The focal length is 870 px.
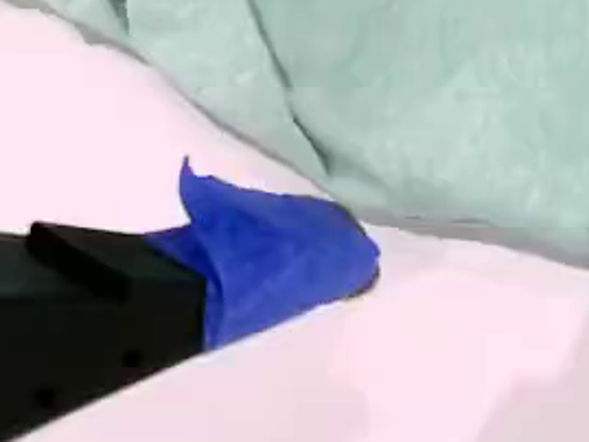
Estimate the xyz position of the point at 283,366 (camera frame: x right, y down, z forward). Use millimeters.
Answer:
(-2, 35, 204)

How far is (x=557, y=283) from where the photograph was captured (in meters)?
0.162

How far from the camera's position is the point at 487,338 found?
0.557 feet

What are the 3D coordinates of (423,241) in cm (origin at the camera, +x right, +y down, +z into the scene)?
(2.8, 0.5, 18.6)

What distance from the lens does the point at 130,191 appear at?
0.832ft

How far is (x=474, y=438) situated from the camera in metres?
0.166

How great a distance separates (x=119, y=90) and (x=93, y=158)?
0.071 feet

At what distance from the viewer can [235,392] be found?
0.212m

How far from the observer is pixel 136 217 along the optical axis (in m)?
0.248

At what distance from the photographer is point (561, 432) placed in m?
0.154

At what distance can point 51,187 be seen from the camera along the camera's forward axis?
0.281 m

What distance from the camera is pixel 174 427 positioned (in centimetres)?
22.4

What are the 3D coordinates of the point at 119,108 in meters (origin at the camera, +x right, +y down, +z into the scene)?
(-0.050, -0.032, 0.264)
